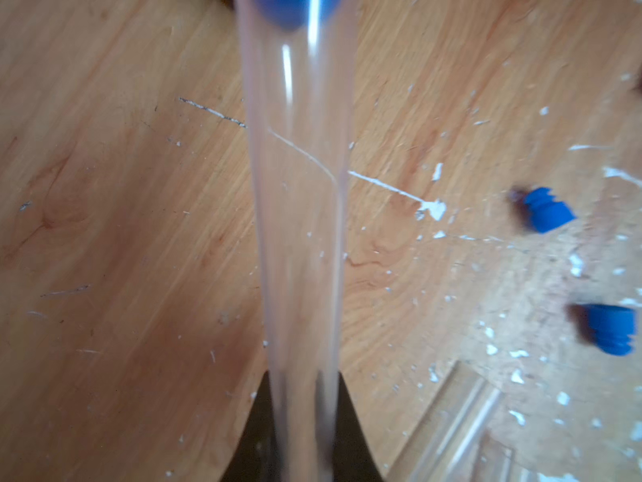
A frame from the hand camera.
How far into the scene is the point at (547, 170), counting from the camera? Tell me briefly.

Around 15.5 cm.

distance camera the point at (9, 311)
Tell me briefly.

The camera is 16.6 cm from the point at (9, 311).

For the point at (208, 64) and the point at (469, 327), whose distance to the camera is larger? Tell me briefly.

The farther one is the point at (208, 64).

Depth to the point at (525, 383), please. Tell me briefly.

Somewhere near 14.5 cm.

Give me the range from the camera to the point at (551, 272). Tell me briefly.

14.9 cm, roughly.

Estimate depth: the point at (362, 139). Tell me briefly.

Roughly 16.3 cm.

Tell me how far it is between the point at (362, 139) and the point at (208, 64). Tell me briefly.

11.5 cm or so.

